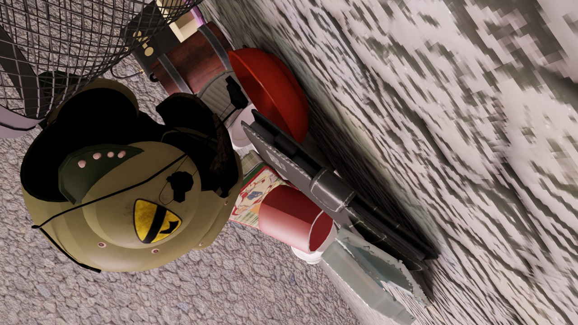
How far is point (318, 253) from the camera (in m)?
0.848
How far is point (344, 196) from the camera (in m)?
0.415
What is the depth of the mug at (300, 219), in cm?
69.0
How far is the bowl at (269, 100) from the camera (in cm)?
43.3
